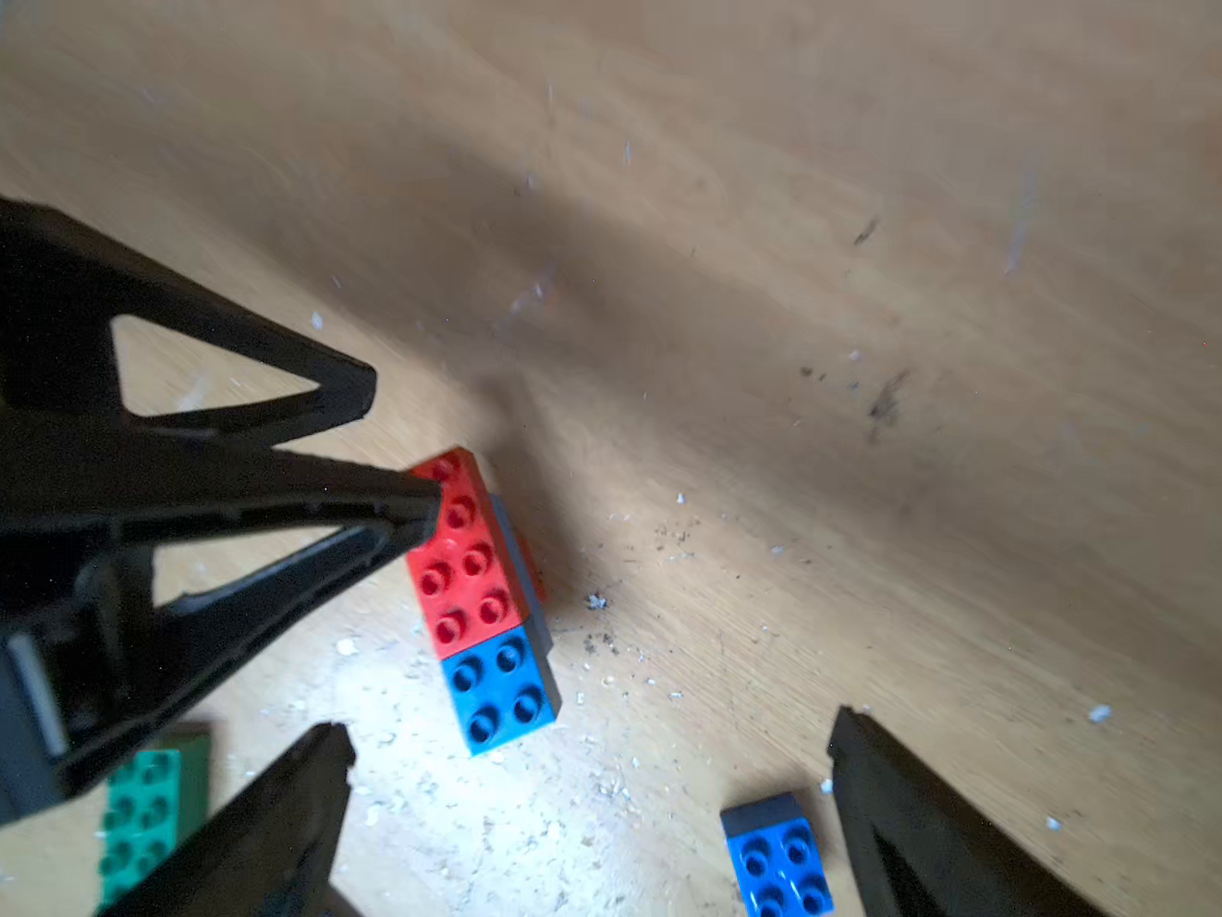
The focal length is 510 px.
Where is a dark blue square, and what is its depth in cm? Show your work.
Pixel: (775, 861)
Edges: (736, 874), (818, 850)
Apparent span = sqrt((818 - 736)^2 + (874 - 850)^2) = 85 px
Actual span ≈ 3.1 cm
Distance = focal length * actual span / apparent span = 510 * 3.1 / 85 = 18.6 cm
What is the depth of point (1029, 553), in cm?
21.3
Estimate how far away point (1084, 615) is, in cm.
20.9
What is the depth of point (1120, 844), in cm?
19.7
